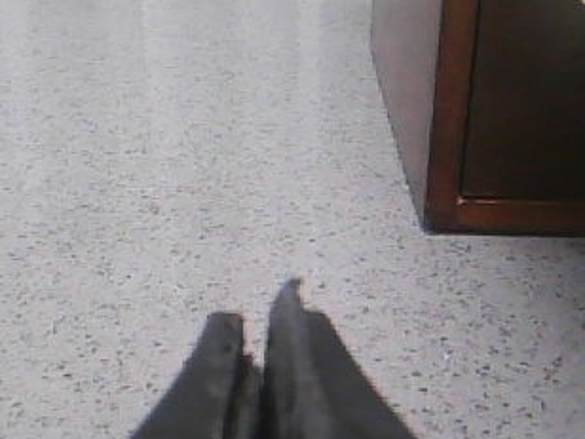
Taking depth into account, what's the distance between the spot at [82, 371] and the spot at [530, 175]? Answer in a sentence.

I get 173 mm.

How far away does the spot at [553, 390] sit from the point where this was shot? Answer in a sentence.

The depth is 267 mm.

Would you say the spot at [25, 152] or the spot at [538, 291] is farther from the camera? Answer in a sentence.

The spot at [25, 152] is the more distant one.

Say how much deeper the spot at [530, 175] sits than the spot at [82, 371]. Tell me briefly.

71 mm behind.

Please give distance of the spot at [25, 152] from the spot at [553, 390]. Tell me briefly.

Roughly 256 mm.

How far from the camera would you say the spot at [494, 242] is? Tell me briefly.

Roughly 345 mm from the viewpoint.

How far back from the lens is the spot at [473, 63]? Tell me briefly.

Around 322 mm.

